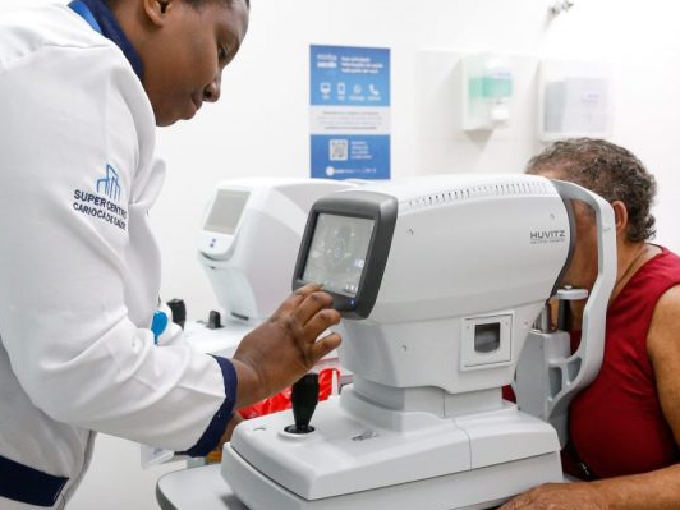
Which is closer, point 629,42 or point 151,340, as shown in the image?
point 151,340

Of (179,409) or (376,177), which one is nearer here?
(179,409)

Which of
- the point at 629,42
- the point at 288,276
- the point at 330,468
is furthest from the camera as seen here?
the point at 629,42

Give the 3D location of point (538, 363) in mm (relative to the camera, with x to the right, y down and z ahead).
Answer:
(315, 173, 1358)

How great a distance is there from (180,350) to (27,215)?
9.8 inches

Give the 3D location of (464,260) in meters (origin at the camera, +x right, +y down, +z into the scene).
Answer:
(0.16, 0.01, 1.08)

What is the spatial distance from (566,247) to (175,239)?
5.60 ft

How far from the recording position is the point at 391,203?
40.8 inches

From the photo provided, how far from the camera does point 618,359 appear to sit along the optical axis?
4.39 ft

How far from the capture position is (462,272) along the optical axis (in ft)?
3.55

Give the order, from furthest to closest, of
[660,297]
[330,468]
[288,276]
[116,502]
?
[116,502]
[288,276]
[660,297]
[330,468]

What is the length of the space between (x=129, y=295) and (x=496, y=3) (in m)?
2.59

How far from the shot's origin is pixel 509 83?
3.12 meters

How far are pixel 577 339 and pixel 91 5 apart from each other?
0.94 m

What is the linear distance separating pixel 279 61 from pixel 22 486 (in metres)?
2.05

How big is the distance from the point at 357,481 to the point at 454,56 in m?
2.34

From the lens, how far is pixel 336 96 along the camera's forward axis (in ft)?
9.41

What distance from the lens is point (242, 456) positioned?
1.17 meters

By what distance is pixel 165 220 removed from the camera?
2625mm

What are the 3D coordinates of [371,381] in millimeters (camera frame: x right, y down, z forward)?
(42, 173, 1157)

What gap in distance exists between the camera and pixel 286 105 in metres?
2.78

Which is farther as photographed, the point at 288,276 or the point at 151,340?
the point at 288,276

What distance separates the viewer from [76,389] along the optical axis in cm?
80
